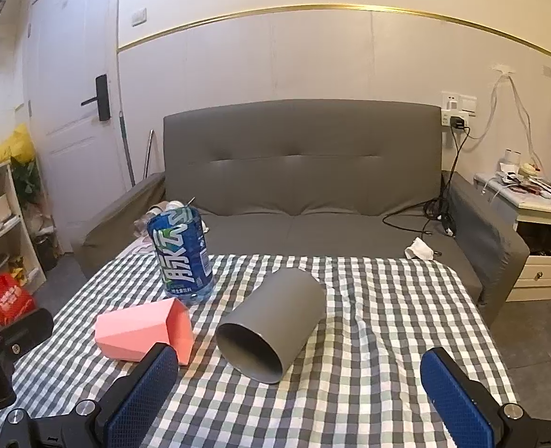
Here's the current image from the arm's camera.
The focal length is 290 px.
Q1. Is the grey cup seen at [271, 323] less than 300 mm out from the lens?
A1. yep

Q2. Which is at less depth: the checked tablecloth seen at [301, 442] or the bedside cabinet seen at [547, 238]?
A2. the checked tablecloth

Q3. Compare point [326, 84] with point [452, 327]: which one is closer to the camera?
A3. point [452, 327]

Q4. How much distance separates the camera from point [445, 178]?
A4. 986 mm

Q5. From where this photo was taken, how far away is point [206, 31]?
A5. 1064 mm

